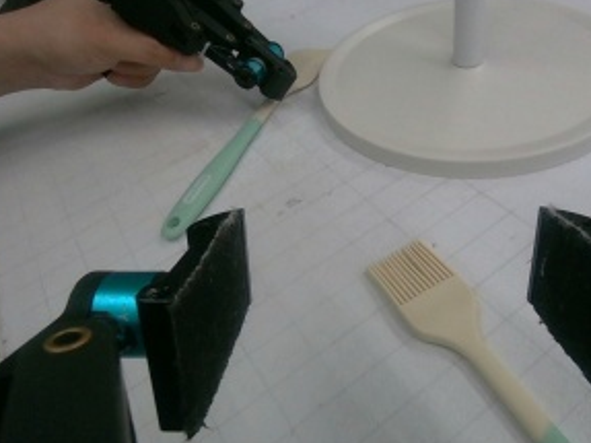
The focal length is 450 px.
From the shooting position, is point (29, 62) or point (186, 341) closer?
point (186, 341)

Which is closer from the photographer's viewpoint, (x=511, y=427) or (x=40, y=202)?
(x=511, y=427)

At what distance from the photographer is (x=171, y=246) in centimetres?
25.4

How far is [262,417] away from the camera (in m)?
0.177

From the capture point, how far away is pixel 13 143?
0.374 m

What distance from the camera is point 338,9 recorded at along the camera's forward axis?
42.1 centimetres

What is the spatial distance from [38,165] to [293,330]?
249mm

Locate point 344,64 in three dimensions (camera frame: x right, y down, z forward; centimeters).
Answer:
(3.7, -11.5, 32.6)

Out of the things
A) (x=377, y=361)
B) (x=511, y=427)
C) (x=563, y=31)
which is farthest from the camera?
(x=563, y=31)

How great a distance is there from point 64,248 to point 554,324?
262 millimetres

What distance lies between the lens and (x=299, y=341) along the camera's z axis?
0.641 ft

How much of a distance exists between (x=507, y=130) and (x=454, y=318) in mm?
123

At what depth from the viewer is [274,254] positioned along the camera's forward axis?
23.2 cm

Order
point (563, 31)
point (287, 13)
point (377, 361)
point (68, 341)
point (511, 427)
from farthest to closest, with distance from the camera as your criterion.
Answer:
point (287, 13) → point (563, 31) → point (377, 361) → point (511, 427) → point (68, 341)

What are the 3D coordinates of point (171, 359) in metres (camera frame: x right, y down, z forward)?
(-0.019, 0.022, 0.072)

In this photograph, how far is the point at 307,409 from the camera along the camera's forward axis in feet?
0.573

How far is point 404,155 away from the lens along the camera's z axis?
0.808 ft

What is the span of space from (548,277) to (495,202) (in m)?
0.136

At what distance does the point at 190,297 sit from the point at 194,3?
27.9 cm

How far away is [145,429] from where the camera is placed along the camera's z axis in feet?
0.609

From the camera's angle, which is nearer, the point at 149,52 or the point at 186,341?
the point at 186,341

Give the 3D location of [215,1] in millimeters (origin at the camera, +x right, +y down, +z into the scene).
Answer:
(-52, -145, 300)

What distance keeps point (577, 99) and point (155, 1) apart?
0.251 meters
